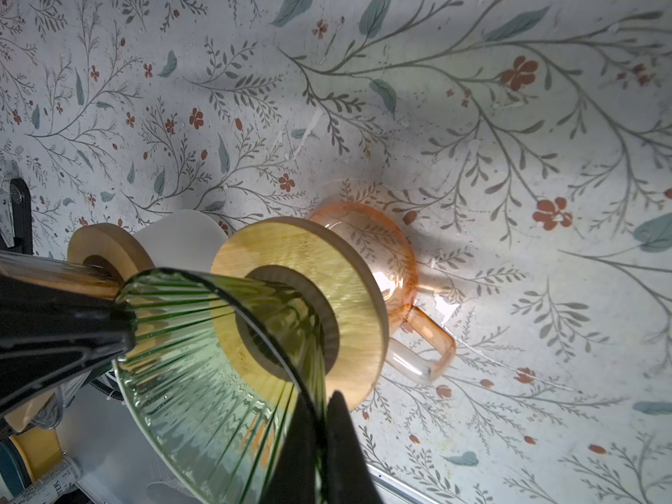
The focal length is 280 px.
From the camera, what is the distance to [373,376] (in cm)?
12.7

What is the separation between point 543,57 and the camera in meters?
0.152

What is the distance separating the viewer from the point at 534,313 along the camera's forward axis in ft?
0.618

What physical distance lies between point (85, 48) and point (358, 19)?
0.976 ft

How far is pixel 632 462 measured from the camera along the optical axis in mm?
191

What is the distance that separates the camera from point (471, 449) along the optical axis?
9.18 inches

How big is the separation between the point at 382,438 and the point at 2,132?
632 millimetres

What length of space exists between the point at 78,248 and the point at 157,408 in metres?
0.154

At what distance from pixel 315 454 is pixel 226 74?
0.832ft

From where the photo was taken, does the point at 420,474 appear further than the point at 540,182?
Yes

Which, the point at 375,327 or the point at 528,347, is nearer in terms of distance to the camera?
the point at 375,327

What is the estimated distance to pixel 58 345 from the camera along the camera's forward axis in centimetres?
9.2

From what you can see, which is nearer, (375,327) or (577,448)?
(375,327)

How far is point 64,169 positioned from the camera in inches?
13.75

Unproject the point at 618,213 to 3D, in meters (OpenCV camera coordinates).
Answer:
(0.152, -0.019, 0.159)

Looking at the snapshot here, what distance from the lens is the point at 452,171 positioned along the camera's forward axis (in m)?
0.183

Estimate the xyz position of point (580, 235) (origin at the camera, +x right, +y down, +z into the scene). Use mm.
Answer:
(139, -9, 168)
